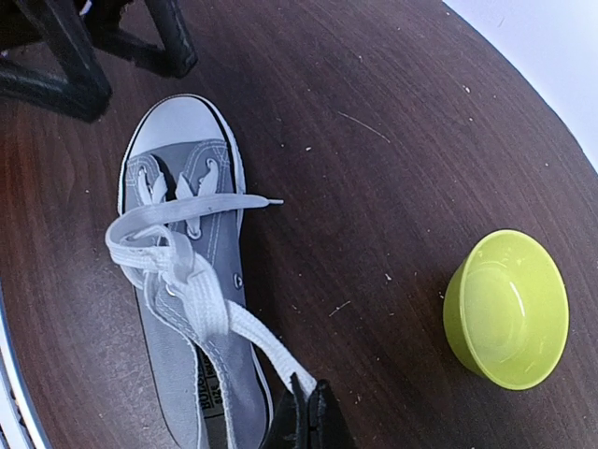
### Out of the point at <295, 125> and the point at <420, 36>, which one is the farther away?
The point at <420, 36>.

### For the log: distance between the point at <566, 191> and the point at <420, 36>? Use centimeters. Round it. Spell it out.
Twenty-eight centimetres.

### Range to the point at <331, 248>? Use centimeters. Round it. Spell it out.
Twenty-three centimetres.

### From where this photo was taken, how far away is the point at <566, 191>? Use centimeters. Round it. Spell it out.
Thirty centimetres.

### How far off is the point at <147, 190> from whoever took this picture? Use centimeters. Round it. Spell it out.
Seventeen centimetres.

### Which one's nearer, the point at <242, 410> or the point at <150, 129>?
The point at <242, 410>.

